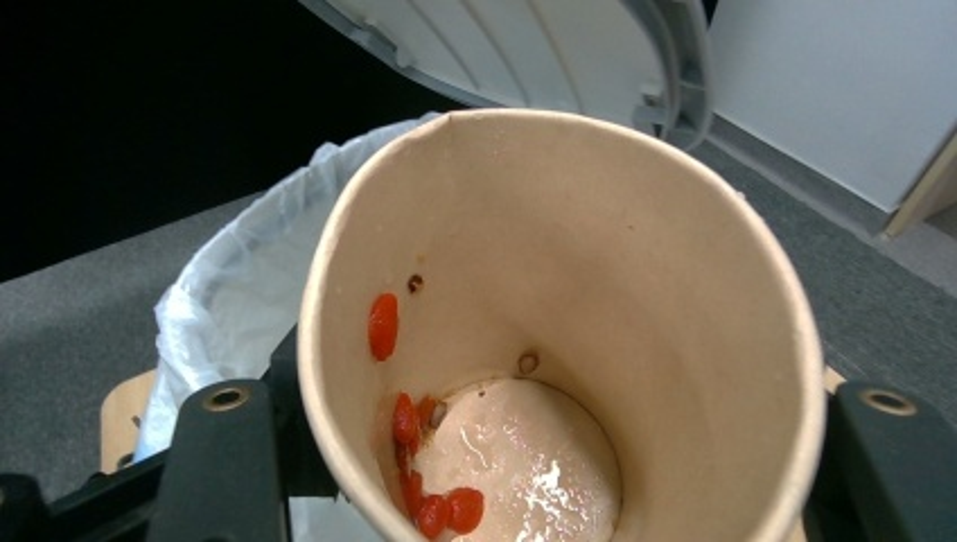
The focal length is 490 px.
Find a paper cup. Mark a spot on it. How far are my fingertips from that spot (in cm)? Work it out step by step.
Where the fingertips would meet: pixel (516, 299), depth ≈ 11.2 cm
Paper cup: pixel (599, 265), depth ≈ 12.1 cm
Forward = object depth - fingertip depth = 12.1 - 11.2 = 0.9 cm
Right of the fingertips ≈ 2.1 cm
Down from the fingertips ≈ -0.8 cm
Straight-line distance = √(forward² + right² + down²) = √(0.9² + 2.1² + (-0.8)²) = 2.4 cm
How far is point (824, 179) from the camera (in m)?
1.405
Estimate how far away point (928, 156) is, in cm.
117.5
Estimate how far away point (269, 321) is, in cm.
27.7
